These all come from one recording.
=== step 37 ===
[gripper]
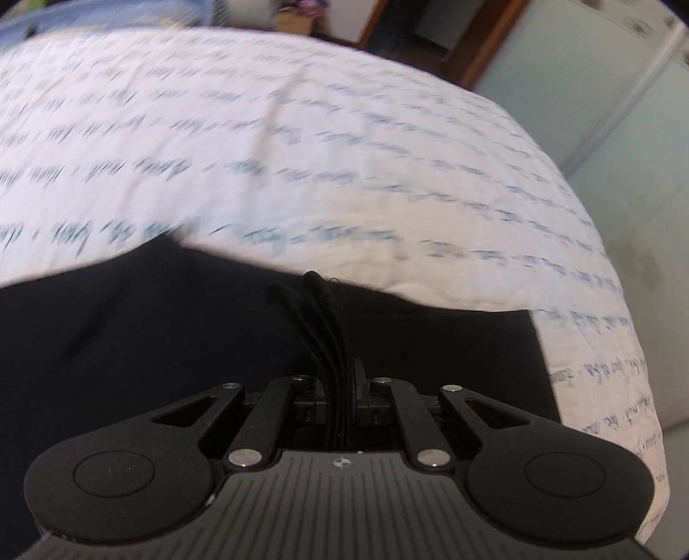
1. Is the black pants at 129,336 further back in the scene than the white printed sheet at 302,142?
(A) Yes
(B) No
B
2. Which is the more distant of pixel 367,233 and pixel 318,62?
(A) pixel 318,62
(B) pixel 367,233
A
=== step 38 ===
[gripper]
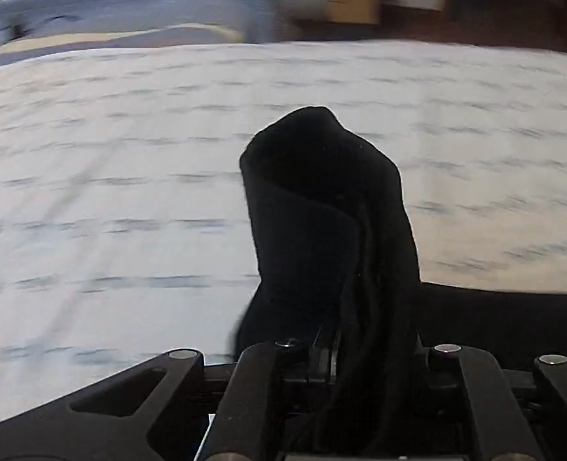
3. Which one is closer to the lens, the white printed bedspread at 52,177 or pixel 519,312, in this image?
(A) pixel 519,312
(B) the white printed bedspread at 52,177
A
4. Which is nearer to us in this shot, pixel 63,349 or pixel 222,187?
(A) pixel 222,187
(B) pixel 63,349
B
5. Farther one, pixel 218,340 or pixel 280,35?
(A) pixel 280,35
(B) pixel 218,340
A
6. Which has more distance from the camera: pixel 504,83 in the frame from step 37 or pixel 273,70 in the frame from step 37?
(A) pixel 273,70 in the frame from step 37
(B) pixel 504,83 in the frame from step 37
B
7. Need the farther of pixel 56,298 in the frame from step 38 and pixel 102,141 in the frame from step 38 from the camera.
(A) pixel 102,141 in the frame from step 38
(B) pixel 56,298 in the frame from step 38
A
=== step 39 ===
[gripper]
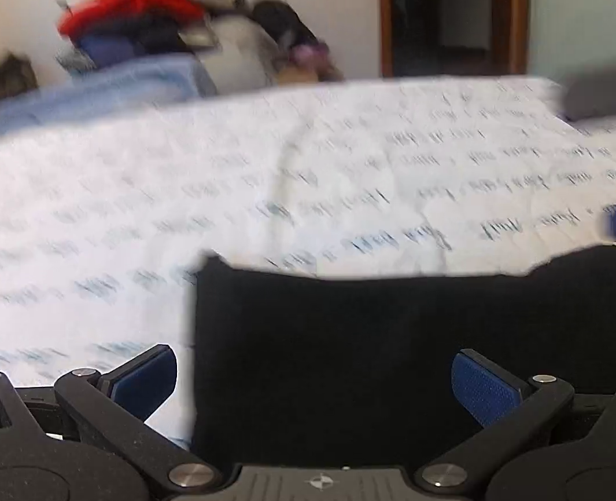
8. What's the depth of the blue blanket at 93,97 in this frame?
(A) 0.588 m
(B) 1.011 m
B
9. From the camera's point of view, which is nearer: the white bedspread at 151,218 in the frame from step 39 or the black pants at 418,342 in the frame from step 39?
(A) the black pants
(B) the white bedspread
A
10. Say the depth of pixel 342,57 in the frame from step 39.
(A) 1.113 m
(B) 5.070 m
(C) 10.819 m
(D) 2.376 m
D
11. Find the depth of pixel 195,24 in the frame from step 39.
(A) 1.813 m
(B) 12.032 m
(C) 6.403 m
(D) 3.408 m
A
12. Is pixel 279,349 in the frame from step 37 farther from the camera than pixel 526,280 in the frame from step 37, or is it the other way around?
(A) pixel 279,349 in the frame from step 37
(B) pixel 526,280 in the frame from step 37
B
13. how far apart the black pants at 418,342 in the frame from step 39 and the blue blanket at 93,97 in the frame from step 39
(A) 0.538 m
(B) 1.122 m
B
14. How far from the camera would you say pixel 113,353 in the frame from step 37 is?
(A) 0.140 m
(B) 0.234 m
A
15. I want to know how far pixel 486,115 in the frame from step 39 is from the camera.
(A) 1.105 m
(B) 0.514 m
B
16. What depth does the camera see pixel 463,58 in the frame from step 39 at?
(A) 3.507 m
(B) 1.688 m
A
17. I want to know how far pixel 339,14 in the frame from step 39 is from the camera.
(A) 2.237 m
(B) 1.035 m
A
